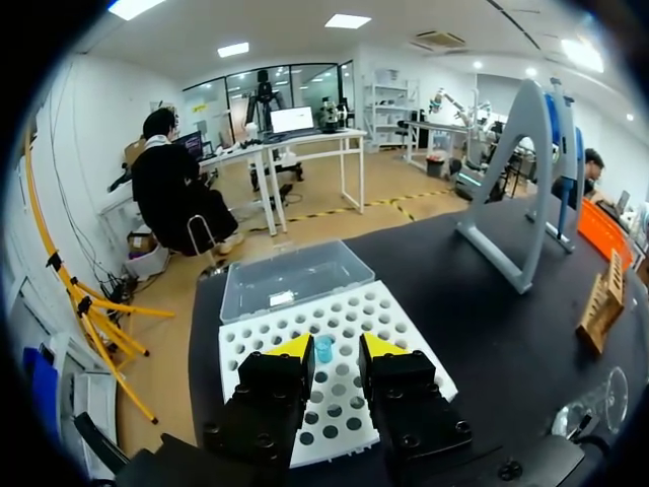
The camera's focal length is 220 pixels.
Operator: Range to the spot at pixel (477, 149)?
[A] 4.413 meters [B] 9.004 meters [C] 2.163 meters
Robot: [C] 2.163 meters
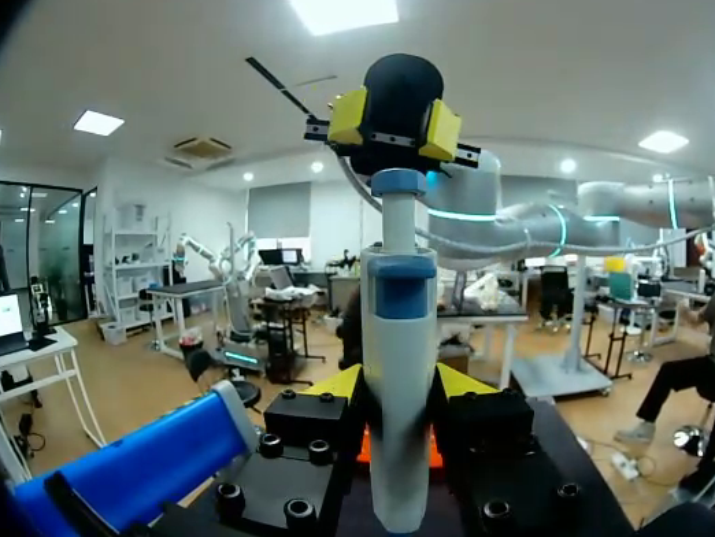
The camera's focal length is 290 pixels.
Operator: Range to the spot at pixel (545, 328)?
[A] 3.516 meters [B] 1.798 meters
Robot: [A] 3.516 meters
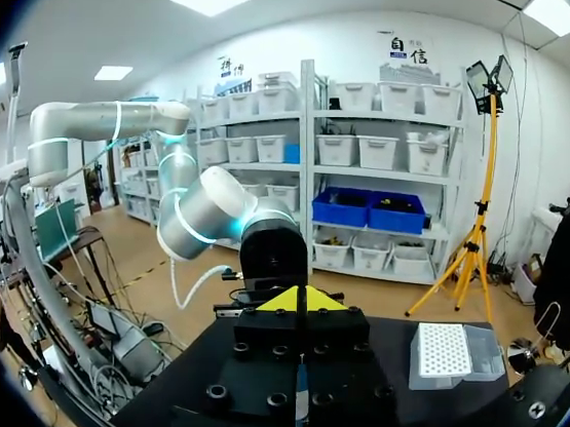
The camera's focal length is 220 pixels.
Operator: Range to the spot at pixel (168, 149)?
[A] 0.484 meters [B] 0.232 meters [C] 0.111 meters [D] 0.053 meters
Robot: [A] 0.484 meters
